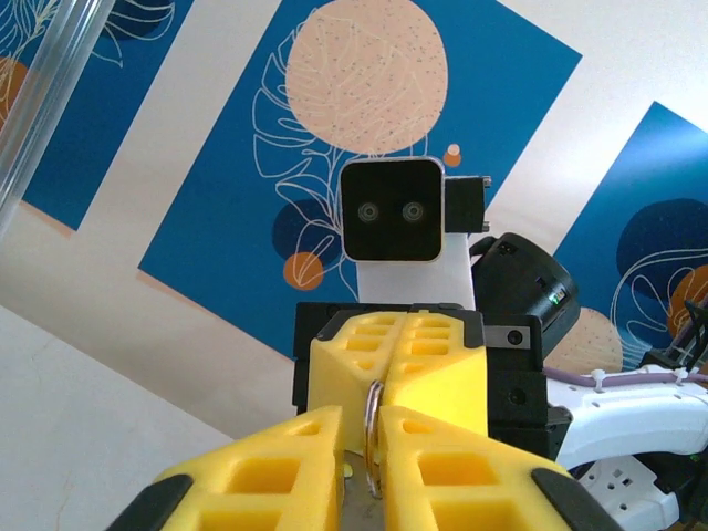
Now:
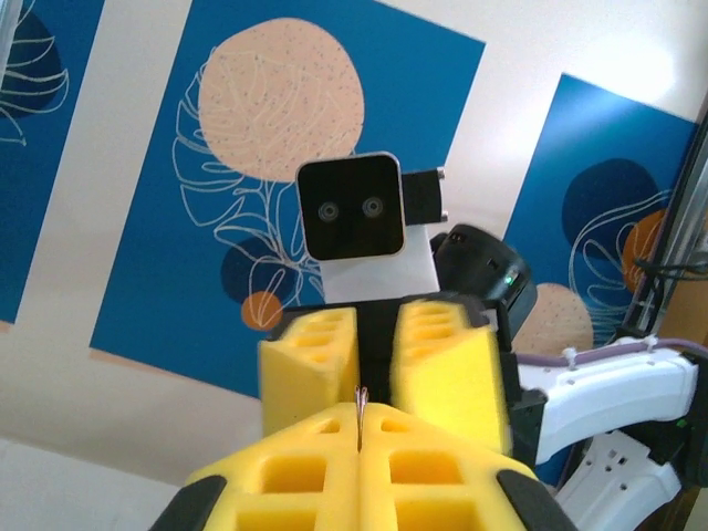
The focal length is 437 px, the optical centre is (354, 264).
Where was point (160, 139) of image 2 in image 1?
[245, 87]
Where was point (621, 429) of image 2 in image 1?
[634, 455]
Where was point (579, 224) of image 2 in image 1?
[634, 256]
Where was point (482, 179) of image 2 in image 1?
[547, 191]
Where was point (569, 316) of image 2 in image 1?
[601, 346]
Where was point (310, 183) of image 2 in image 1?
moved
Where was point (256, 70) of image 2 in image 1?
[350, 38]
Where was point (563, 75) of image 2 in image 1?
[655, 103]
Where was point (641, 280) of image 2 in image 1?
[685, 326]
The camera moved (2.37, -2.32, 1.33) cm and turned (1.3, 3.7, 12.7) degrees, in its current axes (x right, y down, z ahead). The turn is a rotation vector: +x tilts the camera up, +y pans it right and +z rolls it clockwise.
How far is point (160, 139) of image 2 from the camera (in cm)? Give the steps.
Match in image 1: (245, 87)
Lens distortion: small
Without the rotation = (245, 87) rotated by (-1.3, -3.7, -12.7) degrees = (180, 126)
Disparity in x = 180 − 160 = 20 px
Pixels from centre = 180 − 354 = -174 px
Depth = (focal length × move right − pixels from centre × move ahead) ÷ disparity = (437 × 2.37 − (-174) × 1.33) ÷ 20 = (1035.69 − (-231.42)) ÷ 20 = 1267.11 ÷ 20 = 63.4 cm
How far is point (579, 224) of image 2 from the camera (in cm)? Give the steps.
Match in image 1: (634, 256)
Lens distortion: small
Without the rotation = (634, 256) rotated by (-1.3, -3.7, -12.7) degrees = (588, 210)
Disparity in y = 210 − 224 = -14 px
Pixels from centre = 210 − 264 = -54 px
Depth = (focal length × move down − pixels from centre × move ahead) ÷ disparity = (437 × (-2.32) − (-54) × 1.33) ÷ (-14) = (-1013.84 − (-71.82)) ÷ (-14) = -942.02 ÷ (-14) = 67.3 cm
